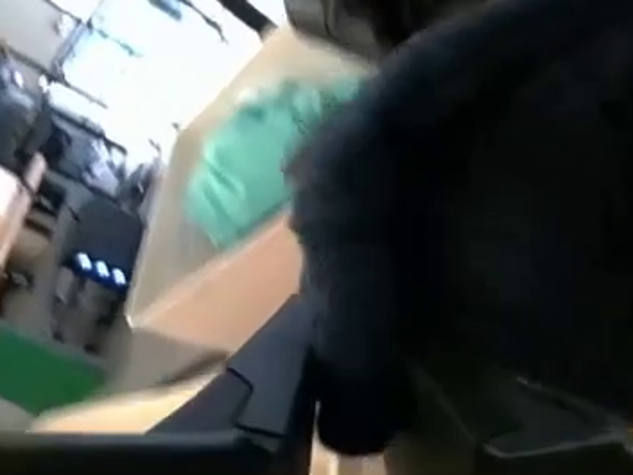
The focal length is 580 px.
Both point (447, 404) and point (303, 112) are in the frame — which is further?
point (303, 112)

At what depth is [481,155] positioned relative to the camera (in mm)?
103

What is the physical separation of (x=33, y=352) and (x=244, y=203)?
10.428 ft

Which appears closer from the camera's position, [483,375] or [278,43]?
[483,375]

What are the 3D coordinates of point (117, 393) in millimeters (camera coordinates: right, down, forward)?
(-1139, 889, 3270)

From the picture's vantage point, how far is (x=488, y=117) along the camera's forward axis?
10.1 centimetres

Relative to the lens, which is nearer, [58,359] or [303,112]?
[303,112]

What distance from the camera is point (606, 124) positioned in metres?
0.107

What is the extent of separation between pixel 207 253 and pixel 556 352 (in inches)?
23.00

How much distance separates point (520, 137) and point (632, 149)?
0.023 meters

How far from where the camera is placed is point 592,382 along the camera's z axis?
114mm

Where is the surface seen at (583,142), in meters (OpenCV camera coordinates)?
(0.048, -0.017, 0.107)

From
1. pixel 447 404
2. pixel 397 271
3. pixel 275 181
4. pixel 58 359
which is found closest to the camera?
pixel 447 404

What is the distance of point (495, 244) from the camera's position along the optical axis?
4.23 inches

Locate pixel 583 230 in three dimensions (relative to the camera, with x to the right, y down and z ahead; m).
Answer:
(0.050, -0.001, 0.111)

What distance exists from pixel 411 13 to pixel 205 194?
0.465m

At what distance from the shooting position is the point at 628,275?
114 millimetres

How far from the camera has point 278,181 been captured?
0.578 m

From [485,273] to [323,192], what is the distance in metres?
0.037

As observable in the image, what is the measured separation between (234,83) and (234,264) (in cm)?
30.6

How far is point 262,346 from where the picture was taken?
3.26 inches

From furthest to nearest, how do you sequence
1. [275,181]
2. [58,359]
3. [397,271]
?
[58,359] > [275,181] > [397,271]

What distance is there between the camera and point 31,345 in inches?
127.98
